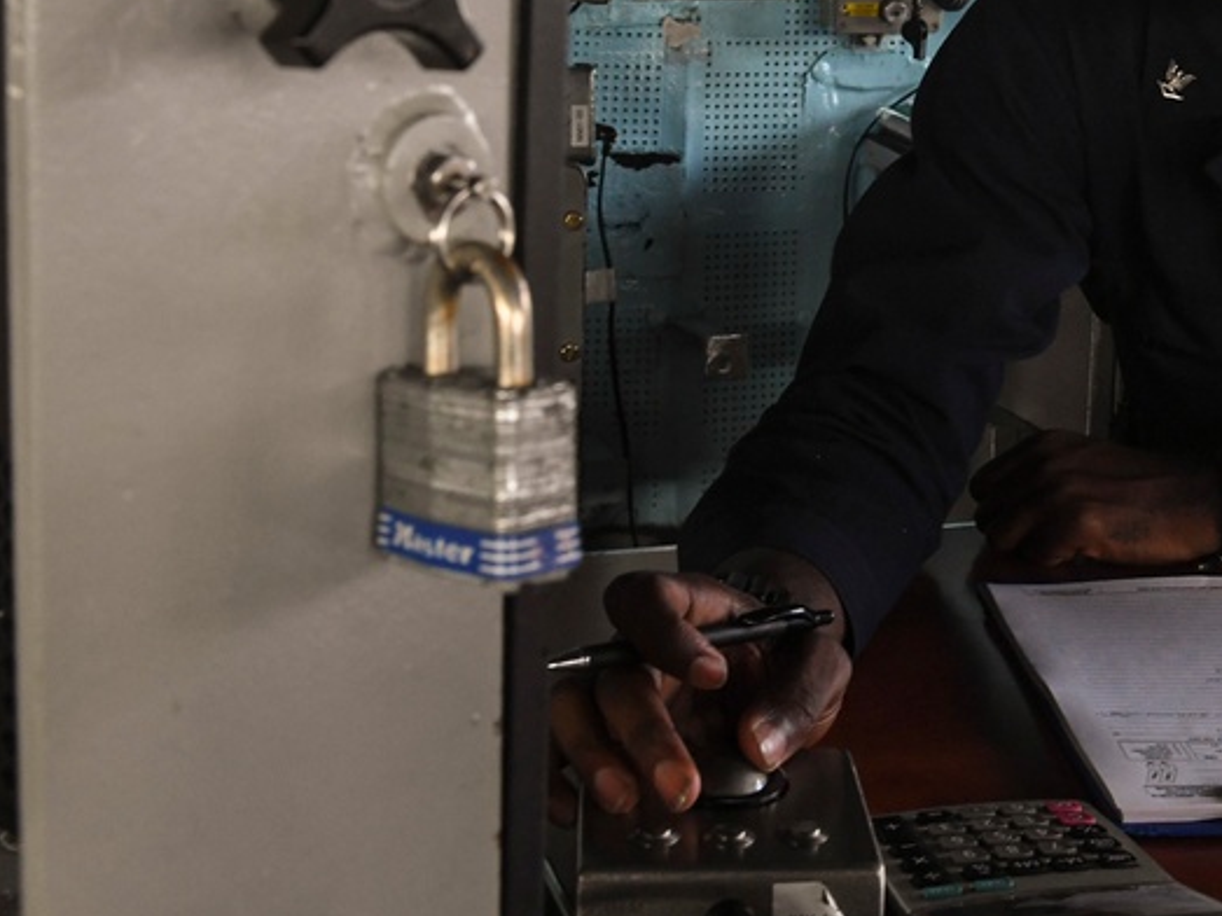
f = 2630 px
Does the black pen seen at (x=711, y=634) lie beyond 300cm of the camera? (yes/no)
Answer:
No
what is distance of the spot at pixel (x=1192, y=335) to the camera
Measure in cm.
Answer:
I'd estimate 148.2cm.
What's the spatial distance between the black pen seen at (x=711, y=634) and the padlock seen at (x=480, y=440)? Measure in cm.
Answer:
Estimated: 39.6cm.
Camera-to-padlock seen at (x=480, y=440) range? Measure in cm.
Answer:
The padlock seen at (x=480, y=440) sits about 62.5cm away.
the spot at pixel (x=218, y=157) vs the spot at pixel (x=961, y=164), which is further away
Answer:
The spot at pixel (x=961, y=164) sits farther back.
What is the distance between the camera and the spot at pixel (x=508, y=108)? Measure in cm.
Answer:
Estimated at 66.3cm.
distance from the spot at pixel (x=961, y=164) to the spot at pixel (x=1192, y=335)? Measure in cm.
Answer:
Estimated: 18.2cm.
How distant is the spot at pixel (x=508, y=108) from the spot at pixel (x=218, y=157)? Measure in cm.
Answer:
About 7.4cm, straight-line.
